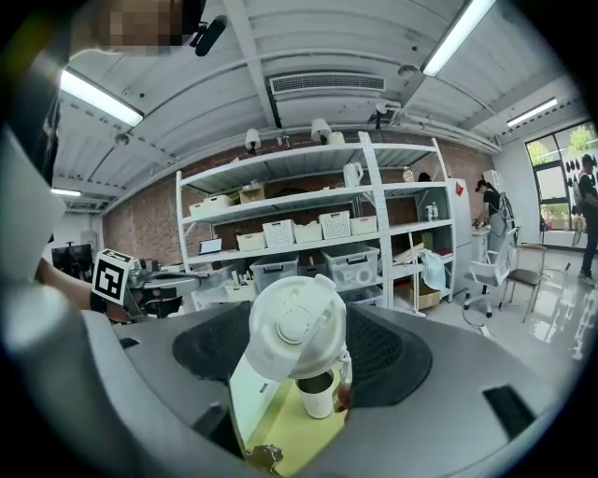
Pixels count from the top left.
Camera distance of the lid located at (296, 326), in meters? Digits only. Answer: 0.091
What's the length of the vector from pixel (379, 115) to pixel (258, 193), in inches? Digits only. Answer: 66.7
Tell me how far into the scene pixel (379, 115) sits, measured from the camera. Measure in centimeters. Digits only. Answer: 121.7
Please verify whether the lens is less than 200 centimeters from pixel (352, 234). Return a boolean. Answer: true
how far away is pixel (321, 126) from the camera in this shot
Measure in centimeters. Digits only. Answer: 116.3
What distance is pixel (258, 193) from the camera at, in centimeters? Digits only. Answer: 128.6
